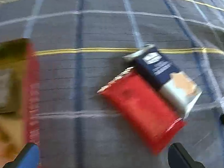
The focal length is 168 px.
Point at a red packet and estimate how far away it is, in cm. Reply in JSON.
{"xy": [140, 106], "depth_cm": 20.7}
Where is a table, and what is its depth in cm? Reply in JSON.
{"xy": [104, 21], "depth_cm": 29.6}
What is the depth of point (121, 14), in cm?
30.9
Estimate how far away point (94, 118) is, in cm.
21.1
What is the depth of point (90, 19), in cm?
29.8
